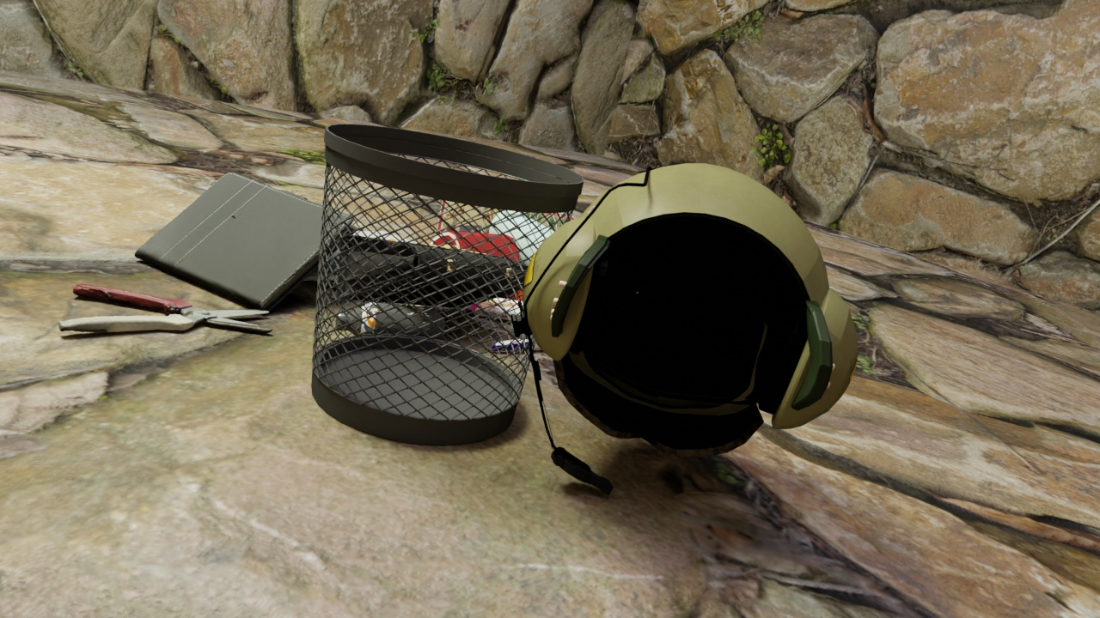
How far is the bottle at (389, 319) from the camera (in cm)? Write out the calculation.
Edge pixels: (336, 317), (443, 319)
Actual size ≈ 11.3 cm
Size in the image = √((443 - 336)² + (319 - 317)²) = 107 px
Focal length ≈ 790 px
Depth = focal length × actual size / size in the image = 790 × 11.3 / 107 = 83.4 cm
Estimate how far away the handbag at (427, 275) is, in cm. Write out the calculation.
Edge pixels: (331, 259), (521, 284)
Actual size ≈ 21.3 cm
Size in the image = √((521 - 331)² + (284 - 259)²) = 192 px
Depth = focal length × actual size / size in the image = 790 × 21.3 / 192 = 87.6 cm
